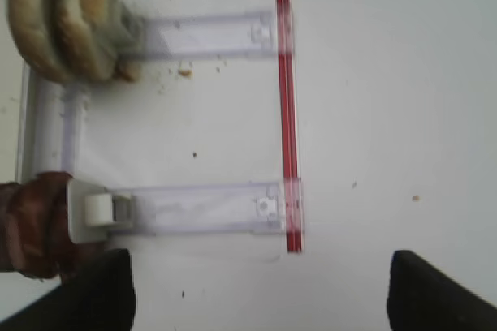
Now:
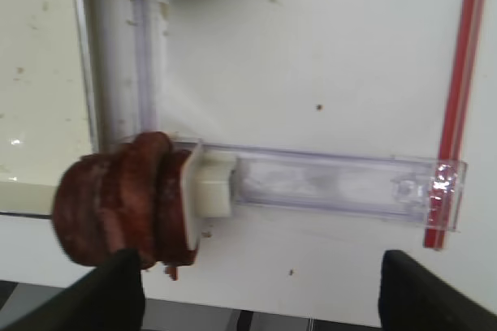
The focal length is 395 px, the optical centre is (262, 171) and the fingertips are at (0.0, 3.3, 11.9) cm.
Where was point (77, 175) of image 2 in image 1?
out of view
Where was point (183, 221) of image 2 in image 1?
[67, 220]
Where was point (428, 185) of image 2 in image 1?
[278, 199]
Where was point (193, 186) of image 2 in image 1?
[81, 201]
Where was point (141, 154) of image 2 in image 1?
[43, 178]
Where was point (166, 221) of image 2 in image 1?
[57, 225]
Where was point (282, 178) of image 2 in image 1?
[168, 209]
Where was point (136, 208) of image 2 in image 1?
[32, 209]
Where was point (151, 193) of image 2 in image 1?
[47, 204]
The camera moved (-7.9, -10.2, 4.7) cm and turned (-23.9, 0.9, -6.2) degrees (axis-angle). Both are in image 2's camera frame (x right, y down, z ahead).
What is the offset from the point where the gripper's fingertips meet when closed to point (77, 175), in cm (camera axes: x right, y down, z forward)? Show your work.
Same point in image 1: out of view, so can't triangulate
Depth ≈ 16.7 cm
Right of the camera = (x - centre x) × depth / focal length = (77 - 262) × 16.7 / 395 = -7.8 cm
Down from the camera = (y - centre y) × depth / focal length = (175 - 171) × 16.7 / 395 = 0.2 cm
From the fingertips = (right, down, depth) - fingertips = (-7.8, 0.2, 16.7) - (0.0, 3.3, 11.9) = (-7.8, -3.1, 4.8) cm
Between the fingers? no
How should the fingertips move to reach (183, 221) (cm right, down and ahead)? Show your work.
Same point in image 1: (67, 220)
Lens distortion: small
Without the rotation = (67, 220) rotated by (23.9, -0.9, 6.2) degrees = (54, 28)
Parallax in y = 28 - 221 = -193 px
Pixels from centre = 28 - 171 = -143 px
Depth = (focal length × move down - pixels from centre × move ahead) / parallax = (395 × (-10.2) - (-143) × 4.7) / (-193) = (-4029 - (-672.1)) / (-193) = -3356.9 / (-193) = 17.4 cm
Right of the camera = (x - centre x) × depth / focal length = (183 - 262) × 17.4 / 395 = -3.5 cm
Down from the camera = (y - centre y) × depth / focal length = (221 - 171) × 17.4 / 395 = 2.2 cm
From the fingertips = (right, down, depth) - fingertips = (-3.5, 2.2, 17.4) - (0.0, 3.3, 11.9) = (-3.5, -1.1, 5.5) cm
Between the fingers? no
